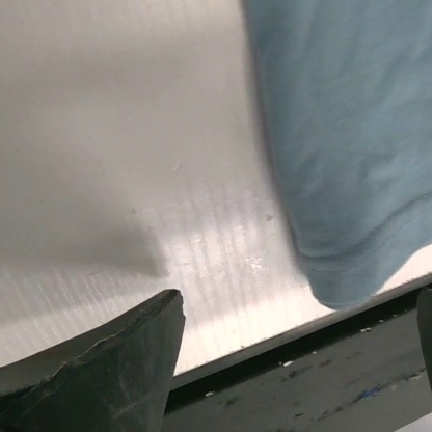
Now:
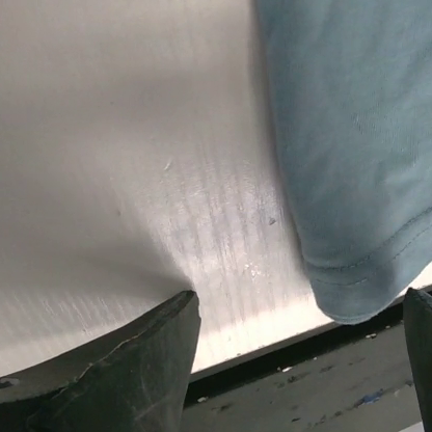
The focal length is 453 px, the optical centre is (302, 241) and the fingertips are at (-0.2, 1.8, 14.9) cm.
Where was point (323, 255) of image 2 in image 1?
[316, 245]
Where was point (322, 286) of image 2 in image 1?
[316, 275]
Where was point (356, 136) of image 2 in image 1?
[341, 137]
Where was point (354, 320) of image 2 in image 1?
[347, 306]
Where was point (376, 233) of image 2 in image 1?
[362, 224]
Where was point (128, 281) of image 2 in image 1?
[133, 273]
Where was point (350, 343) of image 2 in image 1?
[346, 337]
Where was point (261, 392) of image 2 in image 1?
[264, 386]
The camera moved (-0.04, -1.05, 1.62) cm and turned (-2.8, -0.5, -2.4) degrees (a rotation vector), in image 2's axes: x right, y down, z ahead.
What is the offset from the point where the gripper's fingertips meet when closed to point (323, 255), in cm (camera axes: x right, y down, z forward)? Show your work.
Match in image 1: (316, 245)
Lens distortion: small
Without the rotation = (316, 245) rotated by (2.8, 0.5, 2.4) degrees = (320, 224)
Parallax in y = 224 − 255 = -31 px
Pixels from centre = 224 − 241 = -17 px
Depth = (focal length × move down − pixels from centre × move ahead) / parallax = (453 × (-1.05) − (-17) × 1.62) / (-31) = (-475.65 − (-27.54)) / (-31) = -448.11 / (-31) = 14.5 cm
Right of the camera = (x − centre x) × depth / focal length = (323 − 302) × 14.5 / 453 = 0.7 cm
Down from the camera = (y − centre y) × depth / focal length = (255 − 241) × 14.5 / 453 = 0.4 cm
Offset = (right, down, depth) − fingertips = (0.7, 0.4, 14.5) − (-0.2, 1.8, 14.9) = (0.9, -1.4, -0.4) cm
If I closed now, would that point be between the fingertips? maybe
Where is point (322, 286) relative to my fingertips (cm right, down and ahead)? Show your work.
Match in image 1: (316, 275)
Lens distortion: small
Without the rotation = (316, 275) rotated by (2.8, 0.5, 2.4) degrees = (319, 253)
Parallax in y = 253 − 286 = -33 px
Pixels from centre = 253 − 241 = 12 px
Depth = (focal length × move down − pixels from centre × move ahead) / parallax = (453 × (-1.05) − 12 × 1.62) / (-33) = (-475.65 − 19.44) / (-33) = -495.09 / (-33) = 15.0 cm
Right of the camera = (x − centre x) × depth / focal length = (322 − 302) × 15.0 / 453 = 0.7 cm
Down from the camera = (y − centre y) × depth / focal length = (286 − 241) × 15.0 / 453 = 1.5 cm
Offset = (right, down, depth) − fingertips = (0.7, 1.5, 15.0) − (-0.2, 1.8, 14.9) = (0.9, -0.3, 0.1) cm
If I closed now, would that point be between the fingertips? yes
